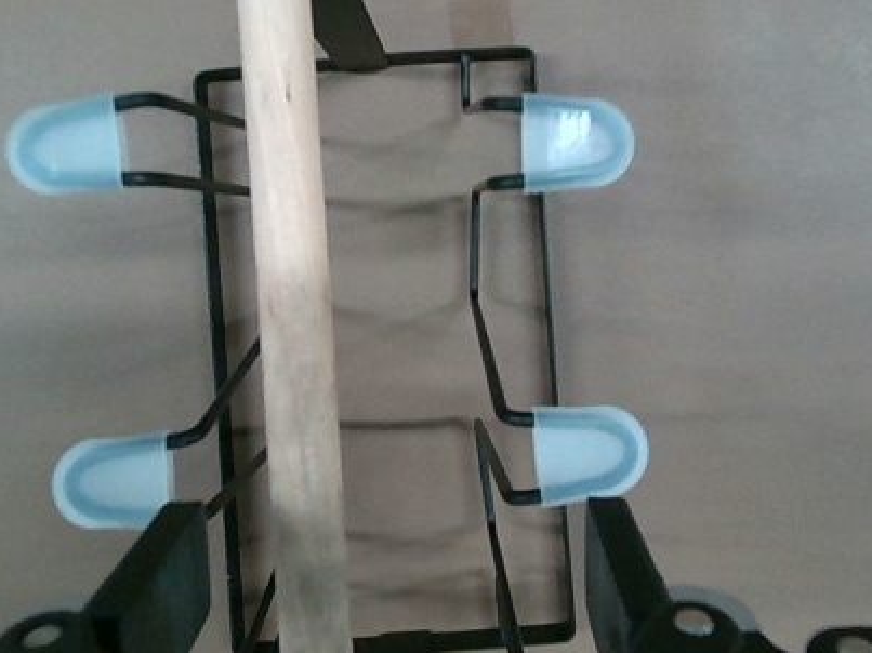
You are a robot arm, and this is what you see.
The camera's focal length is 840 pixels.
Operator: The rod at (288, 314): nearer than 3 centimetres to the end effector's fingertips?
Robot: No.
